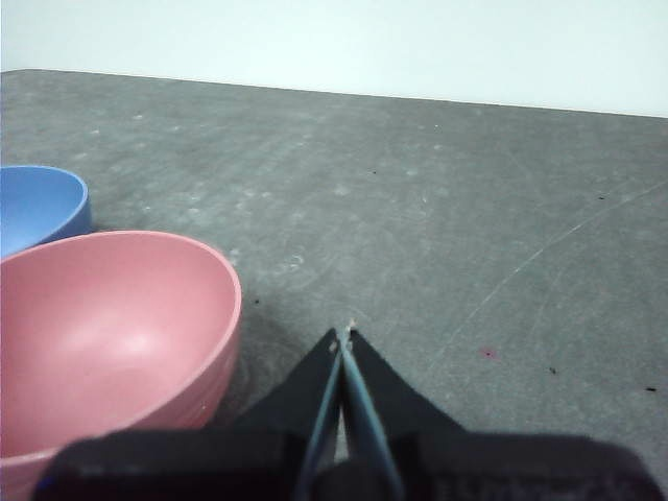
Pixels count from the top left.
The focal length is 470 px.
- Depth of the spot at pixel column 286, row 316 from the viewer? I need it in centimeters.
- 32.2 cm.
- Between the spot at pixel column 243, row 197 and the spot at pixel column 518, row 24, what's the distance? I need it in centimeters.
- 47.3 cm.
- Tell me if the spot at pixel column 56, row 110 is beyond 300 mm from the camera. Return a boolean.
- True
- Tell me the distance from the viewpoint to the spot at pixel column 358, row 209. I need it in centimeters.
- 44.5 cm.
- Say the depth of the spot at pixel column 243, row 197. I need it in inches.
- 18.4 in.
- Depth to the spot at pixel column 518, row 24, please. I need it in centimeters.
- 66.0 cm.
